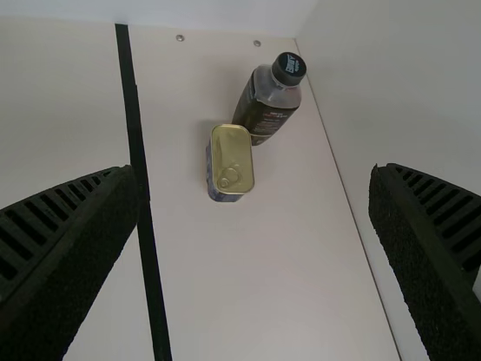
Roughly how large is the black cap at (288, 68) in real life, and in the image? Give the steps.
Real size ≈ 3.8 cm
Edge pixels: (276, 60), (302, 78)
Size in pixels = sqrt((302 - 276)^2 + (78 - 60)^2) = 32 px
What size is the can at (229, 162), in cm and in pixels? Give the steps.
Real size ≈ 10.6 cm
Edge pixels: (228, 124), (231, 201)
Size in pixels = sqrt((231 - 228)^2 + (201 - 124)^2) = 77 px
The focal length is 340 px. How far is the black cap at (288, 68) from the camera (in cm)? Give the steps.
Distance = focal length * real size / size in pixels = 340 * 3.8 / 32 = 40.4 cm
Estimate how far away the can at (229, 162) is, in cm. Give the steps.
Distance = focal length * real size / size in pixels = 340 * 10.6 / 77 = 46.8 cm
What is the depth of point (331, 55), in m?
0.583
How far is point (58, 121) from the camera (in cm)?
43.7
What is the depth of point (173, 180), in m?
0.462
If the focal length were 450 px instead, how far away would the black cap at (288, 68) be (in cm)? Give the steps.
Distance = focal length * real size / size in pixels = 450 * 3.8 / 32 = 53.4 cm
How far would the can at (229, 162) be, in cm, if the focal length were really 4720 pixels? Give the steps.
Distance = focal length * real size / size in pixels = 4720 * 10.6 / 77 = 649.8 cm
